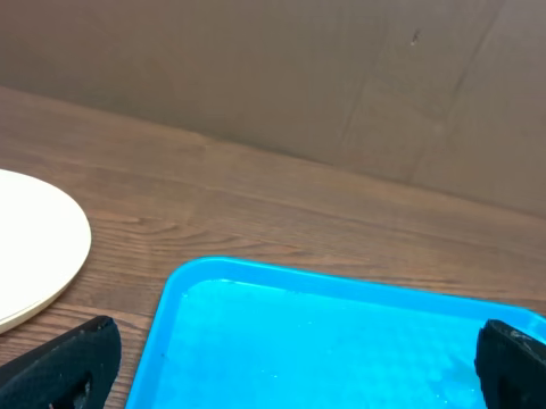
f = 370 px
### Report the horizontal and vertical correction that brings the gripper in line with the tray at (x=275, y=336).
Needs 1.8 centimeters to the left and 15.1 centimeters down to point at the tray at (x=275, y=336).

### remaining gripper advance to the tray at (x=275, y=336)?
Roughly 14.7 centimeters ahead of the tips.

